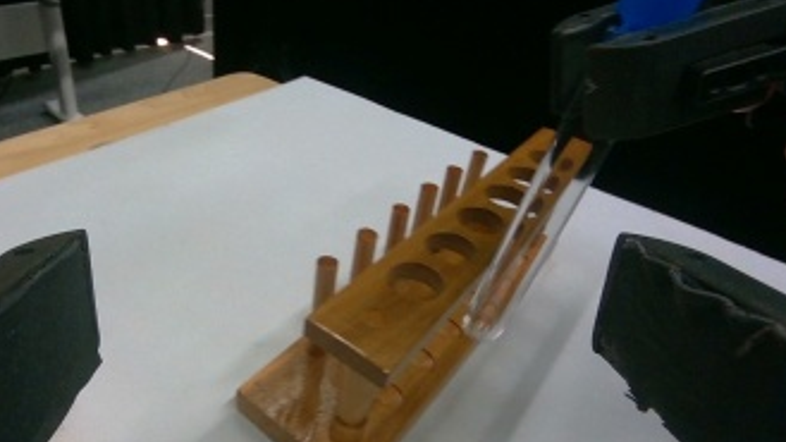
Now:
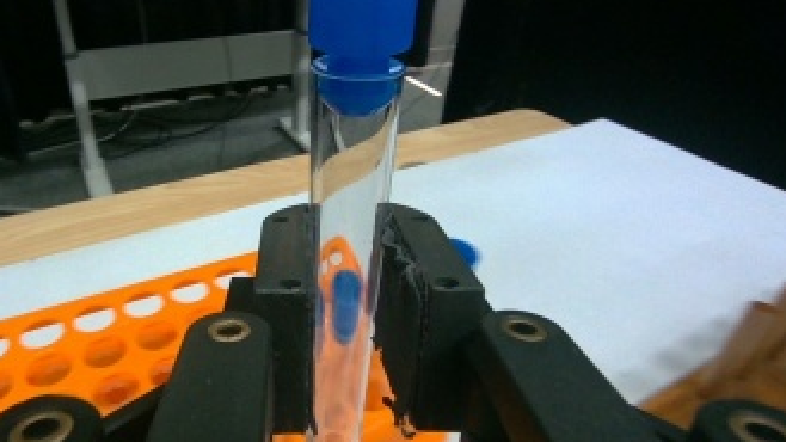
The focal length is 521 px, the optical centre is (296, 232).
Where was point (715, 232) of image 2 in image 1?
[377, 178]
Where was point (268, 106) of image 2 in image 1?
[32, 89]
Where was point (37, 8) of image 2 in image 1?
out of view
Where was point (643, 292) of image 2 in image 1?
[298, 251]
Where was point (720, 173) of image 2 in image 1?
[395, 119]
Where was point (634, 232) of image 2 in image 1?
[304, 190]
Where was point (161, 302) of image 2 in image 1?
out of view
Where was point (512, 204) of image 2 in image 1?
[189, 177]
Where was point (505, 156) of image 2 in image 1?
[197, 126]
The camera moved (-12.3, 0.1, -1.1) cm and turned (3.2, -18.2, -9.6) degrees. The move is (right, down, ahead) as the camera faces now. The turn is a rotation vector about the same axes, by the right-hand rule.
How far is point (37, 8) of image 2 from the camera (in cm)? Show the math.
In image 1: out of view, so can't triangulate
Depth by eye ≈ 183.9 cm
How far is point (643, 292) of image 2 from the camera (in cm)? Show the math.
In image 1: (298, 251)
Lens distortion: small
Corrected for the turn = (298, 251) rotated by (-3.2, 18.2, 9.6) degrees = (463, 297)
Shift in x = 463 - 643 = -180 px
Pixels from centre = 463 - 296 = 167 px
Depth = (focal length × move right - pixels from centre × move ahead) / shift = (521 × (-12.3) - 167 × (-1.1)) / (-180) = (-6408.3 - (-183.7)) / (-180) = -6224.6 / (-180) = 34.6 cm
